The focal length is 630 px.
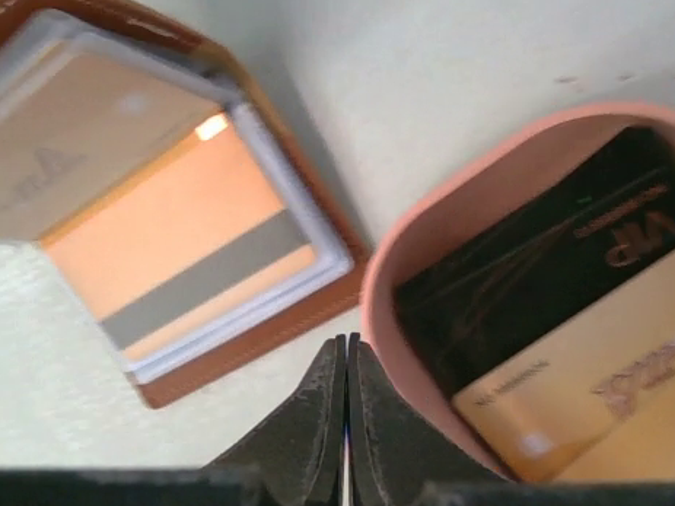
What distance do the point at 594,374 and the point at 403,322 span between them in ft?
0.19

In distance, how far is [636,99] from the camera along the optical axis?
176mm

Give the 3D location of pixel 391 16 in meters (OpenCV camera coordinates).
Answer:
(0.016, -0.069, 0.186)

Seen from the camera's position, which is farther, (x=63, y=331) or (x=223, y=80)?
(x=63, y=331)

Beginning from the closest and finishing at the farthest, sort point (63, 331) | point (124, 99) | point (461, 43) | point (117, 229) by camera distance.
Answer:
point (124, 99), point (461, 43), point (117, 229), point (63, 331)

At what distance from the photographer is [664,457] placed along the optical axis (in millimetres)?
177

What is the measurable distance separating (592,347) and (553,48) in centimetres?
8.5

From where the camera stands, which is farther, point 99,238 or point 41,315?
point 41,315

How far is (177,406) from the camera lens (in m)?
0.23

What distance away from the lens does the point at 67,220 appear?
213mm

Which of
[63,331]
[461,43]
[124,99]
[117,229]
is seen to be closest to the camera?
[124,99]

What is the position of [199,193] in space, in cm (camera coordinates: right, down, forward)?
(-4.4, -1.9, 20.1)

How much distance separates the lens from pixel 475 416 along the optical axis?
0.613ft

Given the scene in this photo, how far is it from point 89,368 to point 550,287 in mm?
171

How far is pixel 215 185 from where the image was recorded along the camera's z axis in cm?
20.0

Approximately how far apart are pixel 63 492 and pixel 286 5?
18.2 centimetres

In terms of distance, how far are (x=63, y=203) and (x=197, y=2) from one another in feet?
0.25

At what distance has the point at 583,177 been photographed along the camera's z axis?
0.550 ft

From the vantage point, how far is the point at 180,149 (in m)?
0.20

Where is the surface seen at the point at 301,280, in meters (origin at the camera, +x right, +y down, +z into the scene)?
(-0.012, 0.009, 0.204)

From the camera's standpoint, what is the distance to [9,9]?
123mm

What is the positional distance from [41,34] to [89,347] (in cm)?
13.8
